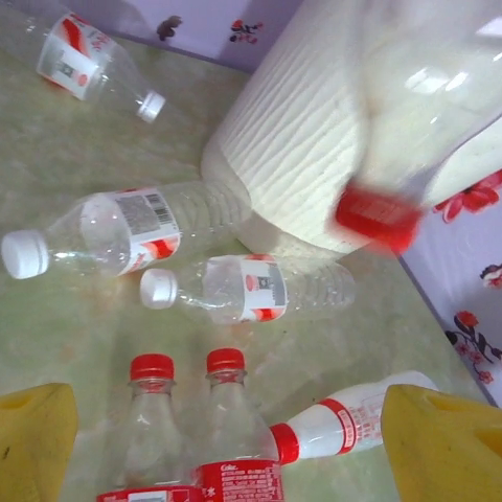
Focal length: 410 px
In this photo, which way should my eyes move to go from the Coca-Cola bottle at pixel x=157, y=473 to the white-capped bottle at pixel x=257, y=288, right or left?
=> right
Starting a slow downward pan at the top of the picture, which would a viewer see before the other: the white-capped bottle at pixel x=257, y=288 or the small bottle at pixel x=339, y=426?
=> the white-capped bottle
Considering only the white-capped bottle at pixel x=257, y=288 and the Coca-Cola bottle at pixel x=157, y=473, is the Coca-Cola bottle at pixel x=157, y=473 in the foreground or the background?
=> the foreground
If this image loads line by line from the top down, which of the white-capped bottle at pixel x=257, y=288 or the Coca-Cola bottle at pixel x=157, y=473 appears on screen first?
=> the white-capped bottle
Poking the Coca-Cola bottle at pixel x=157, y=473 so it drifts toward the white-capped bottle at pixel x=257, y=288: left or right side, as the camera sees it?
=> left
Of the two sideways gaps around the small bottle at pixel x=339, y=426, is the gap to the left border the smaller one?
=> no
